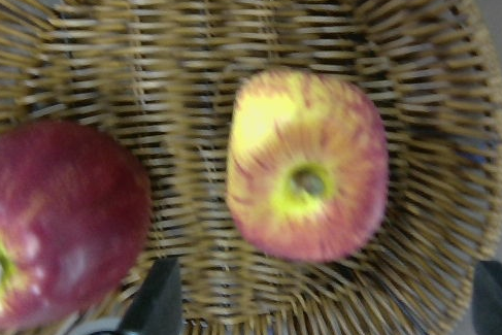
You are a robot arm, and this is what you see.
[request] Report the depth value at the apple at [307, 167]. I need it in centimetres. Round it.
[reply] 18 cm
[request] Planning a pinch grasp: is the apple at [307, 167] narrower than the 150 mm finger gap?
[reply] yep
